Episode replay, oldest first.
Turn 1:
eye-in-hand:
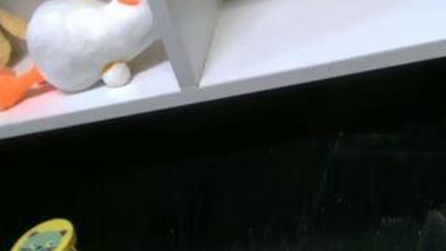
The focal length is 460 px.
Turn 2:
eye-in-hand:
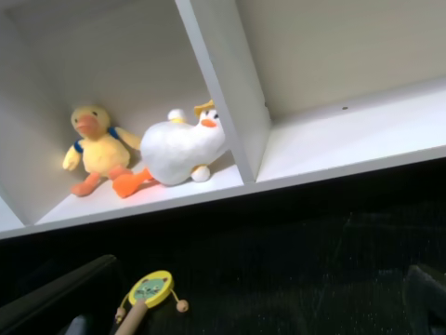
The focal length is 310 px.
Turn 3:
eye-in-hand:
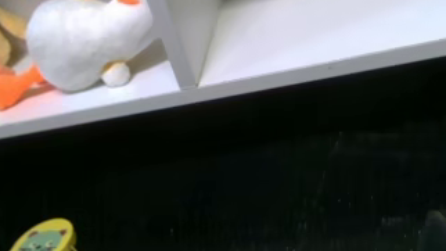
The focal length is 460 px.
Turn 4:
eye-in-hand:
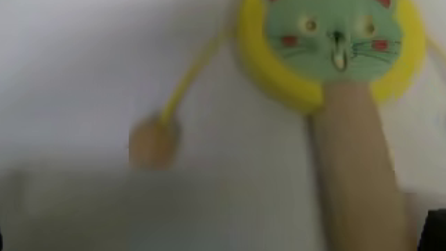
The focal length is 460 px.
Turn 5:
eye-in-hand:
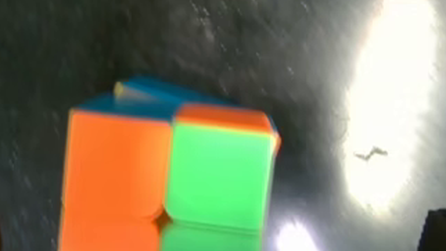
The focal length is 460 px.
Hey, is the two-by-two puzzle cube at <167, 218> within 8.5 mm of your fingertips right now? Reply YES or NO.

NO.

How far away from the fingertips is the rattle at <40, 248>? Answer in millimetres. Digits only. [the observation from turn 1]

284

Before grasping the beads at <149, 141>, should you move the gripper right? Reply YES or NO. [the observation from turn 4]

NO.

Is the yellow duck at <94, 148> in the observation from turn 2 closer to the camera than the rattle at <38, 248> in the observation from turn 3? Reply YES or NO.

NO.

